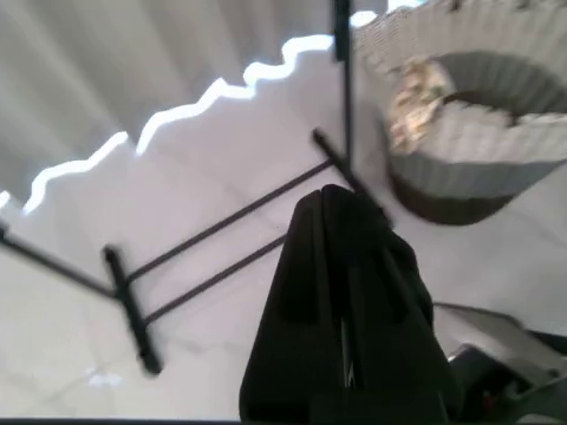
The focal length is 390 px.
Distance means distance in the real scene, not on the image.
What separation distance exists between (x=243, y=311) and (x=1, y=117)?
34.79 inches

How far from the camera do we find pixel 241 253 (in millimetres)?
1097

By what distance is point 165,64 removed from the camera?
1224 millimetres

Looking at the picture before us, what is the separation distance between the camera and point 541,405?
0.423 metres

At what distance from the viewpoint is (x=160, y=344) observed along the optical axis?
1002mm

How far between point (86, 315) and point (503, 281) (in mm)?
1113

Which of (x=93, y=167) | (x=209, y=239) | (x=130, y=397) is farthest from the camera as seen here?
(x=93, y=167)

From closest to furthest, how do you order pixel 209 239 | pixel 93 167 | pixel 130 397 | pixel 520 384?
1. pixel 520 384
2. pixel 130 397
3. pixel 209 239
4. pixel 93 167

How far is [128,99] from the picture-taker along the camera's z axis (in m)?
1.256

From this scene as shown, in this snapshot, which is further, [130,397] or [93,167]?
[93,167]

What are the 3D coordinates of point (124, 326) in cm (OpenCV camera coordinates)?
(-42.5, 30.6, 103.9)

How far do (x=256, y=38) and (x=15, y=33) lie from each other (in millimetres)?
688

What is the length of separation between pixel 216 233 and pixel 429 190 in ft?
1.967

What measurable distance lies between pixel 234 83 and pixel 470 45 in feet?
2.595

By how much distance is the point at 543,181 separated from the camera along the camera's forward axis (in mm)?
1068

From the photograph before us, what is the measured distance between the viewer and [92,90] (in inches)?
45.27

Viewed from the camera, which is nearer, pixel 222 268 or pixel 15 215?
pixel 222 268

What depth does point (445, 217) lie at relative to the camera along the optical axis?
3.273 ft

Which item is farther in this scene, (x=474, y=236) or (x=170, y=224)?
(x=170, y=224)

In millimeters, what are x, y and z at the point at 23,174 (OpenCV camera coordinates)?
(-836, -123, 1249)

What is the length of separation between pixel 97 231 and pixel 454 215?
103.2cm

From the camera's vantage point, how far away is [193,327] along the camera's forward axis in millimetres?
1010

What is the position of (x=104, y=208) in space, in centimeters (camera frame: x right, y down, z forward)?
(-56.4, -1.3, 122.8)
